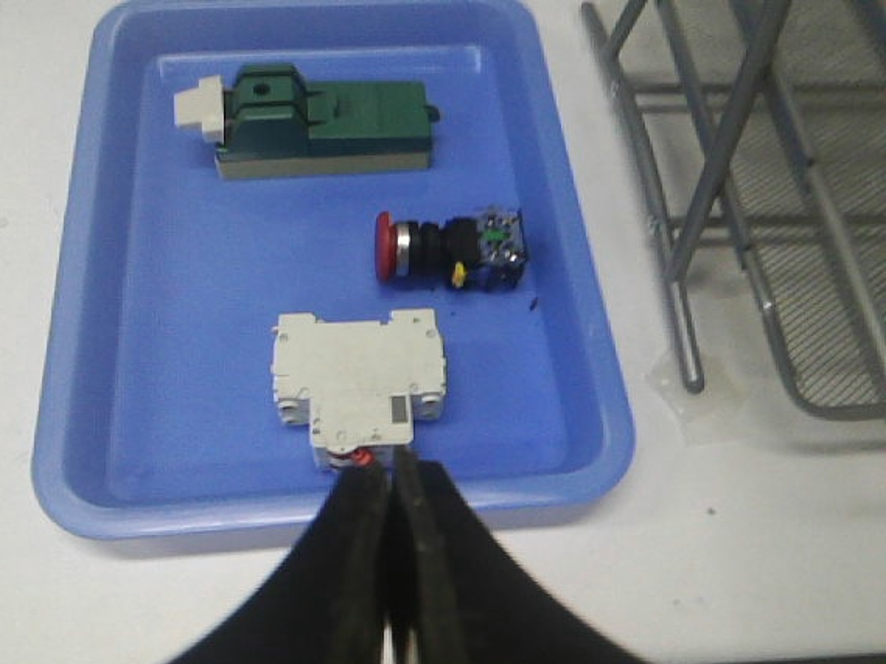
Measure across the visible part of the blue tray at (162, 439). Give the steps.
Actual size ≈ 26.2 cm
Edge pixels: (58, 275), (585, 235)
Size in pixels = √((585 - 58)² + (275 - 235)²) = 529 px
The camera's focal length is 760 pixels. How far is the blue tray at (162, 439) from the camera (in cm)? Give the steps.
Distance = focal length × actual size / size in pixels = 760 × 26.2 / 529 = 37.6 cm
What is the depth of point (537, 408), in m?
0.373
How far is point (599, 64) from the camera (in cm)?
48.8
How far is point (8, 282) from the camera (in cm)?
40.5
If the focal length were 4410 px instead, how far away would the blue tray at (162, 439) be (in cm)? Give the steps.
Distance = focal length × actual size / size in pixels = 4410 × 26.2 / 529 = 218.4 cm
